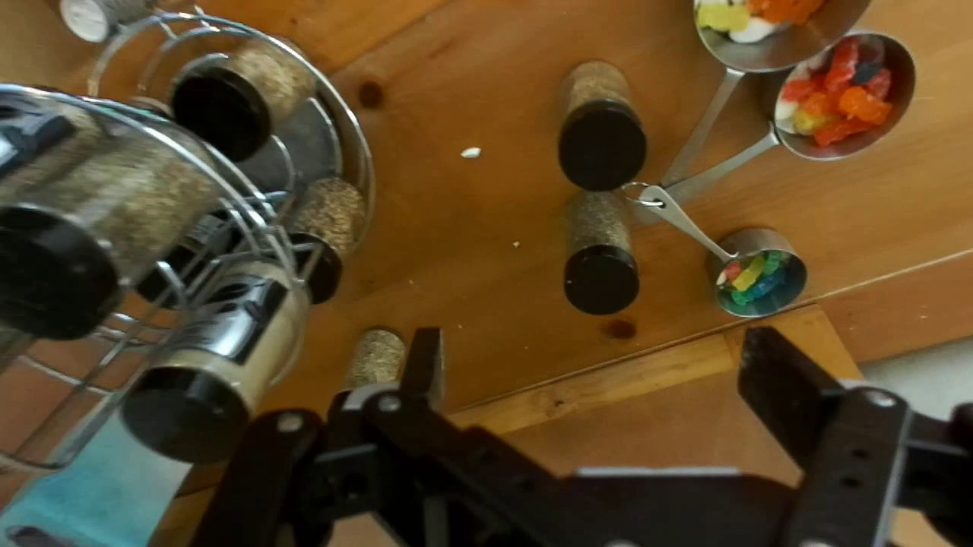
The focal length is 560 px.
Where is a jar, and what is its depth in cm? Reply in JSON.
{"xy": [191, 403], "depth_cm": 22.4}
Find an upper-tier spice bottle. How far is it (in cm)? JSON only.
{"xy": [238, 97], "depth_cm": 28.3}
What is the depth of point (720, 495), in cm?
9.1
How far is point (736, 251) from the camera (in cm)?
38.3
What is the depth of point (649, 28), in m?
0.327
